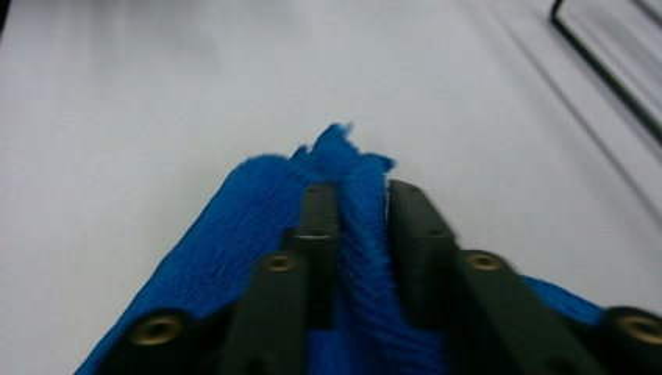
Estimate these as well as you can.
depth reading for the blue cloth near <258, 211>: 10.0 centimetres
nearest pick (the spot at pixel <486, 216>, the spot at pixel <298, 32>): the spot at pixel <486, 216>
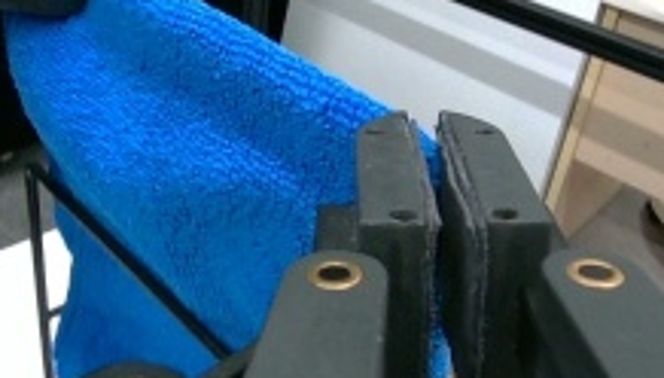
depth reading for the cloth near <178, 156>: 16.5 centimetres
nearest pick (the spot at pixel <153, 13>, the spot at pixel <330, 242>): the spot at pixel <330, 242>
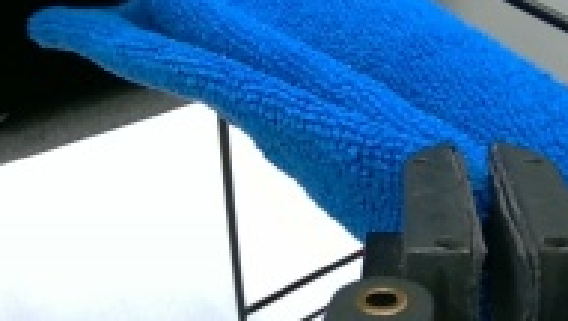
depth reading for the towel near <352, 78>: 13.6 centimetres
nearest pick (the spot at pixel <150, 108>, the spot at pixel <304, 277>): the spot at pixel <304, 277>
